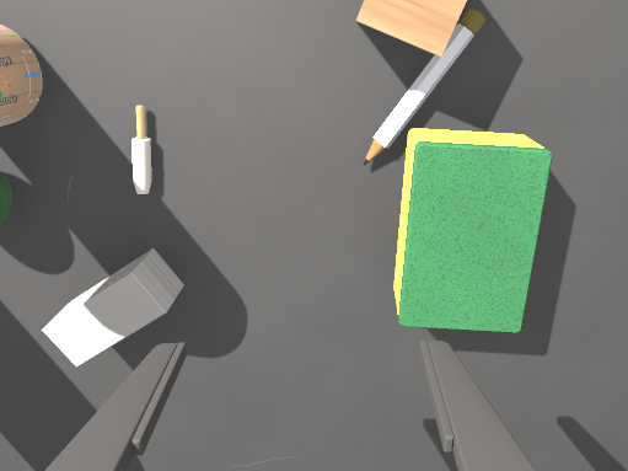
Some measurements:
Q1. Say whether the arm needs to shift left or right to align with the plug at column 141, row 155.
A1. left

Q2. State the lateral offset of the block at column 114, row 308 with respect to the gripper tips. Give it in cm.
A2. left 10.8 cm

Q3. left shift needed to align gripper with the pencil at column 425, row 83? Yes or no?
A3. no

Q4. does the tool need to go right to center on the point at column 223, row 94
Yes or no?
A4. no

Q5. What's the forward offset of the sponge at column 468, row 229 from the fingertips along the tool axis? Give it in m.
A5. about 0.086 m

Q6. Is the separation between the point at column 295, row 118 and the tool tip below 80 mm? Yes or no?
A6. no

